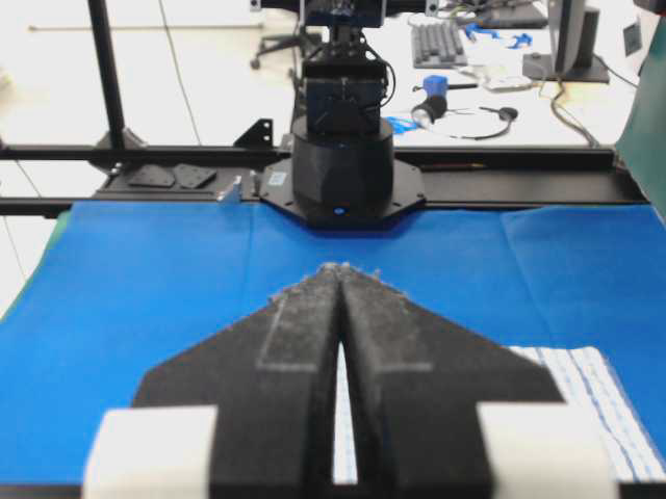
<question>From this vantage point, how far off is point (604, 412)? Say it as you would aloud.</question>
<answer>twenty-one inches</answer>
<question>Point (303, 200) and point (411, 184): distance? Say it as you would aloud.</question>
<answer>five inches</answer>
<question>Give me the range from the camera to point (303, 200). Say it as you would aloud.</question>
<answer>thirty-one inches</answer>
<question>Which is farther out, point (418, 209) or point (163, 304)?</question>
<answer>point (418, 209)</answer>
